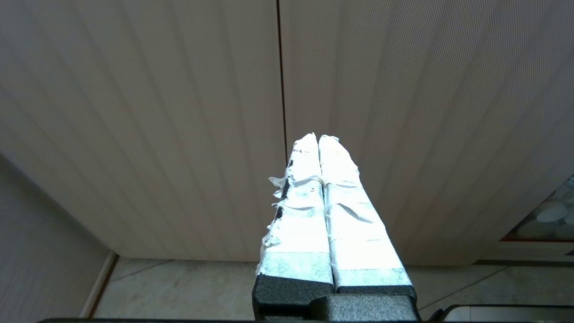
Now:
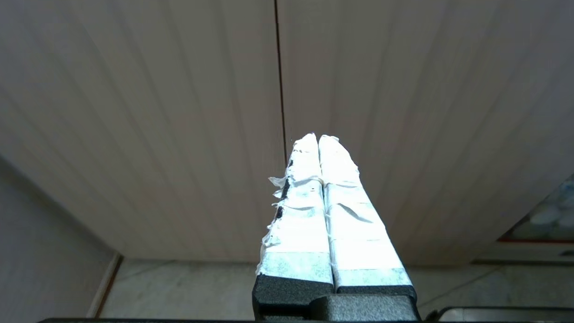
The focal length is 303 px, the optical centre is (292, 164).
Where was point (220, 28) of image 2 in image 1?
[217, 5]
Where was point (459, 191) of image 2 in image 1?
[464, 185]
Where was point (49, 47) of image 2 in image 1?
[40, 27]
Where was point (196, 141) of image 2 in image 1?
[193, 130]
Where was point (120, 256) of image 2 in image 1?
[115, 255]
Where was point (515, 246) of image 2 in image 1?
[520, 245]
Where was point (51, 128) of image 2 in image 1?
[44, 116]
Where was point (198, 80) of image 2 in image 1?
[194, 63]
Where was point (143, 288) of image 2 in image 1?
[139, 288]
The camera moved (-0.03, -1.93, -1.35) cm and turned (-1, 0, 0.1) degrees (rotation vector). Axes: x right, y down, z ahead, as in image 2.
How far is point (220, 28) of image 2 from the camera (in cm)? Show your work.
Same point in image 1: (217, 5)
Lens distortion: small
Without the rotation = (217, 5) rotated by (1, 0, -0.1) degrees = (216, -2)
Disparity in y = -2 − 28 = -30 px
Pixels from centre = -2 − 164 = -166 px
Depth = (focal length × move down − pixels from centre × move ahead) / disparity = (303 × (-1.93) − (-166) × (-1.35)) / (-30) = (-584.79 − 224.1) / (-30) = -808.89 / (-30) = 27.0 cm
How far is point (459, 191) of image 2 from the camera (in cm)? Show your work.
Same point in image 1: (464, 185)
Lens distortion: small
Without the rotation = (464, 185) rotated by (1, 0, -0.1) degrees = (464, 179)
Disparity in y = 179 − 191 = -12 px
Pixels from centre = 179 − 164 = 15 px
Depth = (focal length × move down − pixels from centre × move ahead) / disparity = (303 × (-1.93) − 15 × (-1.35)) / (-12) = (-584.79 − (-20.25)) / (-12) = -564.54 / (-12) = 47.0 cm
